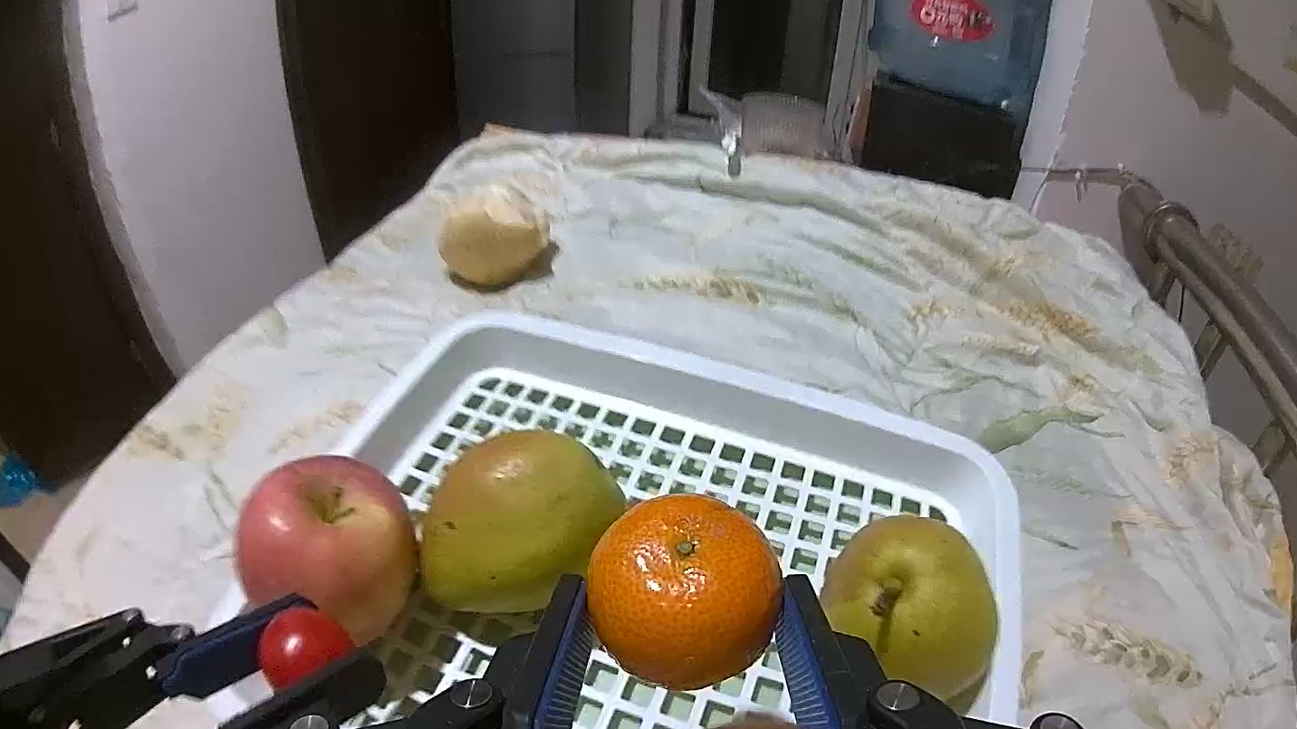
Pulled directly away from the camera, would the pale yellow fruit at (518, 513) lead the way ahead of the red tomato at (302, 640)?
yes
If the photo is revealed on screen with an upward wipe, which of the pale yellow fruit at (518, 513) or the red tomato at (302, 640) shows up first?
the red tomato
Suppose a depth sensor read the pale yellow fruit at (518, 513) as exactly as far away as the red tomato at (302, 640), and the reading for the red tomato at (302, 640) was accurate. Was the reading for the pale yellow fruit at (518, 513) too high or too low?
too low
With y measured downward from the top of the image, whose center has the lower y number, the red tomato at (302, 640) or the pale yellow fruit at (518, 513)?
the pale yellow fruit
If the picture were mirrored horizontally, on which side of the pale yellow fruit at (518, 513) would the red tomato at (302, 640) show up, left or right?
right
